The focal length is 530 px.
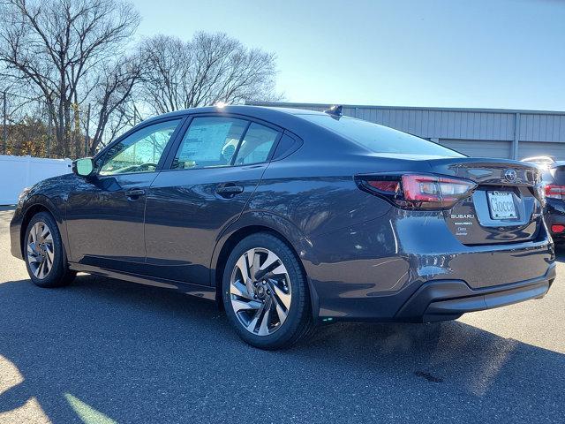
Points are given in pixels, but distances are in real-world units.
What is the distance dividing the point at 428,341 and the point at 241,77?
3782 centimetres

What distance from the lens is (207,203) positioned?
3.58 meters

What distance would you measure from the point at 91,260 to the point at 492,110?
2120 centimetres

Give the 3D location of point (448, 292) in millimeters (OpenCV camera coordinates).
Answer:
(865, 422, 2758)

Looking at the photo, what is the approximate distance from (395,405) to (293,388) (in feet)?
1.72

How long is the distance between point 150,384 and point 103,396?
0.25m

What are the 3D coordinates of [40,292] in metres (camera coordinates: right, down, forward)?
(-2.19, 0.73, 4.77)

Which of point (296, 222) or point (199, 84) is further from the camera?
point (199, 84)

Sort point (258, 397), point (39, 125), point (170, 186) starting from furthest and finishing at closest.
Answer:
point (39, 125), point (170, 186), point (258, 397)

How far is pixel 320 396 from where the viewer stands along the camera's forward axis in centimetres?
266

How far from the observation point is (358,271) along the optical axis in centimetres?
288

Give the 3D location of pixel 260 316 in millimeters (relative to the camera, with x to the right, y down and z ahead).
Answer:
(-137, 662, 3338)

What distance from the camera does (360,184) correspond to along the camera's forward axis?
2.90 metres

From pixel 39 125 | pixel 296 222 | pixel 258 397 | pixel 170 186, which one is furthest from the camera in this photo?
pixel 39 125

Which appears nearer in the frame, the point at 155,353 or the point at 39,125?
the point at 155,353

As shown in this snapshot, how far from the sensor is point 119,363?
3.04 meters

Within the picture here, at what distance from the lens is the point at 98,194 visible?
441 cm

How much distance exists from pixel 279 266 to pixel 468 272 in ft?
3.58

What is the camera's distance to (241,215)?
11.1ft

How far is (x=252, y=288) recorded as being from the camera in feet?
11.1

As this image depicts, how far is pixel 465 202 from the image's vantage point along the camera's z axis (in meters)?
2.87

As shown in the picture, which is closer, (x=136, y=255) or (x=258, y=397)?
(x=258, y=397)

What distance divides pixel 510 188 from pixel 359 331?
1.43m
